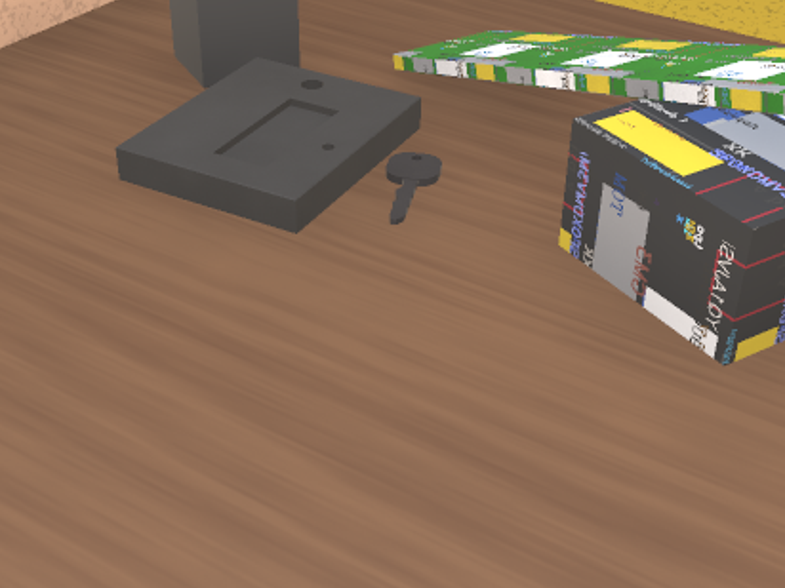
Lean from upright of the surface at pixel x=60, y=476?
90°
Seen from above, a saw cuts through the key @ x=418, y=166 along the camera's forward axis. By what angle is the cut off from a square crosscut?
78°
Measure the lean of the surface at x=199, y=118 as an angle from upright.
90°
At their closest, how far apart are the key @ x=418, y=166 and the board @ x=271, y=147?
4 mm
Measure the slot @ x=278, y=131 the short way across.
23 mm
